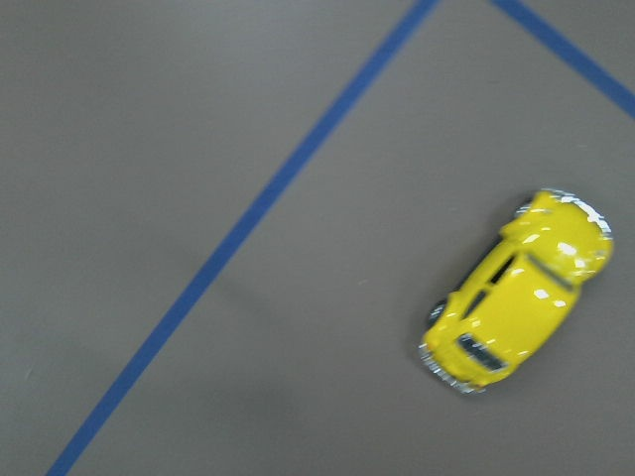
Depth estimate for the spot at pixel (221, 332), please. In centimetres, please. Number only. 27.2
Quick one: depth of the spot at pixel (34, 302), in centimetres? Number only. 27.7
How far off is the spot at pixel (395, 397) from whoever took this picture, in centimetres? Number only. 27.2
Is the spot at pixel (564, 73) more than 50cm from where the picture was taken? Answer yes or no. no
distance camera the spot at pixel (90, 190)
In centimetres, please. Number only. 27.3
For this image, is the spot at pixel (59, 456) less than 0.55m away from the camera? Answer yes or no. yes
